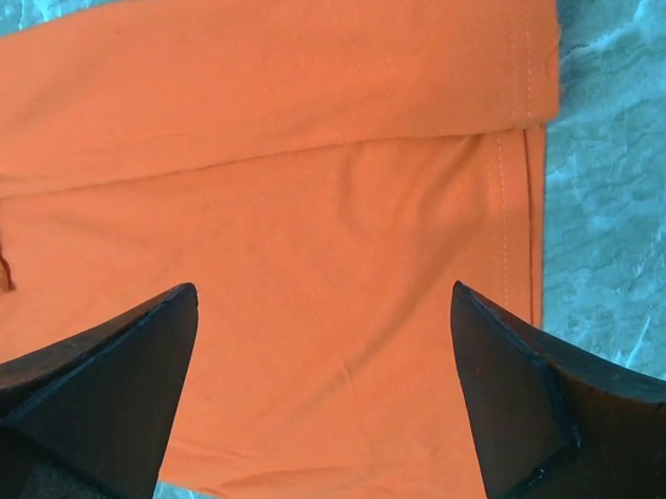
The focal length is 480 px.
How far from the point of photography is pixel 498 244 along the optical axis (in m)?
0.236

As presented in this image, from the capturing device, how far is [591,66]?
205mm

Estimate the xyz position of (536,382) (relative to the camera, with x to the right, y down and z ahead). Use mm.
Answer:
(35, 23, 82)

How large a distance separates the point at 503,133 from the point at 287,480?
0.255m

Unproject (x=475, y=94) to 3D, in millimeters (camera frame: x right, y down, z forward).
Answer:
(64, -70, 212)

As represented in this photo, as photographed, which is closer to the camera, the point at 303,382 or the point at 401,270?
the point at 401,270

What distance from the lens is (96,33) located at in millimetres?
290

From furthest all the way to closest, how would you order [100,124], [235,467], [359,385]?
[235,467] → [100,124] → [359,385]

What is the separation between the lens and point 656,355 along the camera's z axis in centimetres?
22.3

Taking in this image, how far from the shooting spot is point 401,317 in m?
0.264

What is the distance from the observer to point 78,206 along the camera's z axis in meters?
0.329

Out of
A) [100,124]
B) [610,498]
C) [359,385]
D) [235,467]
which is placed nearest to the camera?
[610,498]

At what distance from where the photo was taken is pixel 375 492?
0.298 m

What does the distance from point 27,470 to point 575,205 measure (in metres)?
0.224

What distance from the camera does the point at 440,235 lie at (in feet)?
0.805

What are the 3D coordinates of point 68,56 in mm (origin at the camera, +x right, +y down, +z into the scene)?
(-169, -124, 302)

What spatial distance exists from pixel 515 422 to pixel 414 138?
0.171 m

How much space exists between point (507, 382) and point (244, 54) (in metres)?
0.227

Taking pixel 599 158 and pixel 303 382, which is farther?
pixel 303 382

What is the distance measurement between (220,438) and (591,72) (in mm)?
310

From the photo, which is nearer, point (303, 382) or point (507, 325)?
point (507, 325)

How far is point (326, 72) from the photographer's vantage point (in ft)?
0.807

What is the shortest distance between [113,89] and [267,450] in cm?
25.3
